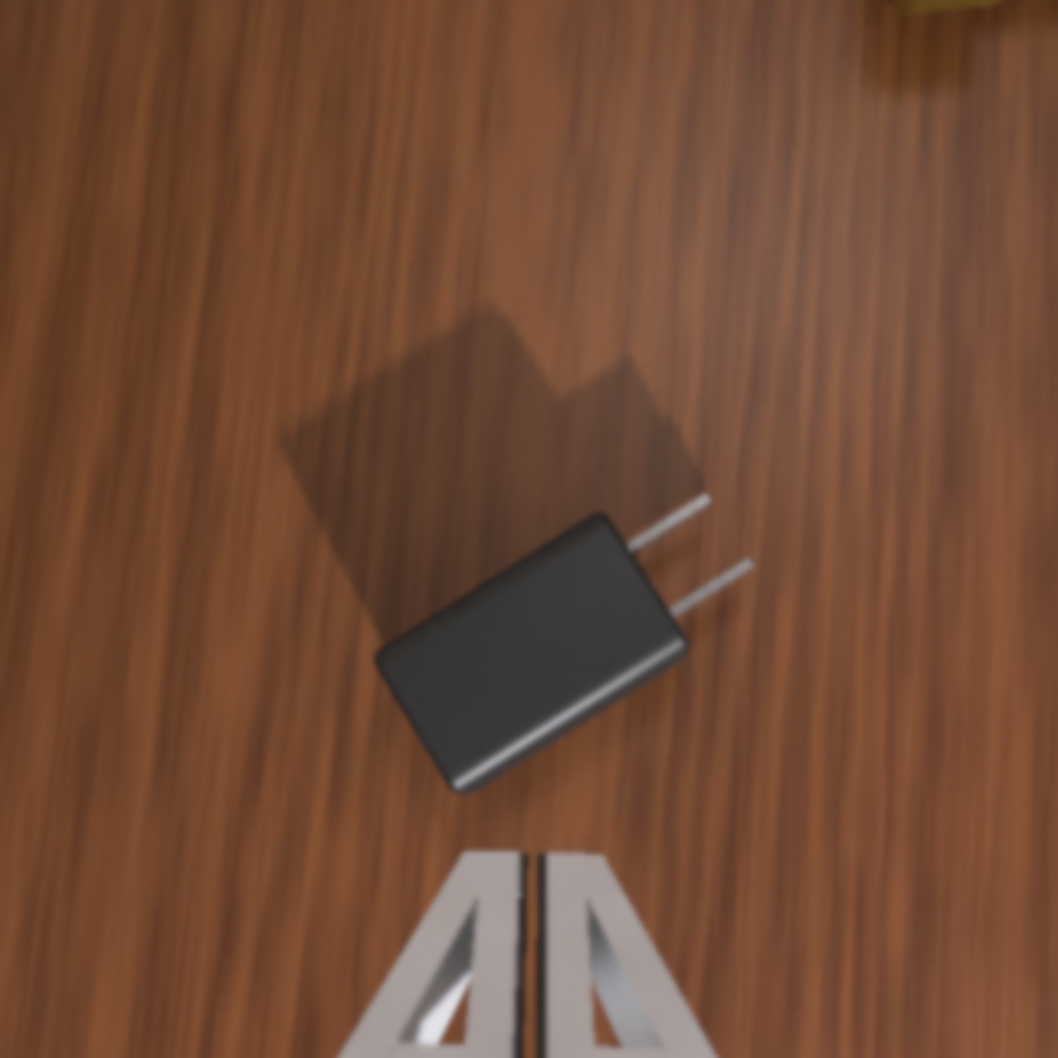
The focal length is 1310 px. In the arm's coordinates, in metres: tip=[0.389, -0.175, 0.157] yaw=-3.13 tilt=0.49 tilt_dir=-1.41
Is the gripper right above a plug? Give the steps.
Plug: pixel (538, 650)
Going straight down, the gripper lands at: (584, 822)
Error right in the image ≈ -0.007 m
Error up in the image ≈ 0.027 m
Image right, in the arm's axes = (cos(yaw), sin(yaw)) = (cos(-3.13), sin(-3.13)) = (-1.000, -0.012)
Image up, in the arm's axes = (-sin(yaw), cos(yaw)) = (0.012, -1.000)
Move = error right × image right + error up × image up = -0.007 × (-1.000, -0.012) + 0.027 × (0.012, -1.000) = (0.007, -0.027) m
Goal = tip + move = (0.389, -0.175) + (0.007, -0.027) = (0.396, -0.202) m
Distance to move = √(0.007² + (-0.027)²) = 0.028 m
Lined up (within 0.02 m)? 0.028 ≥ 0.02, so no
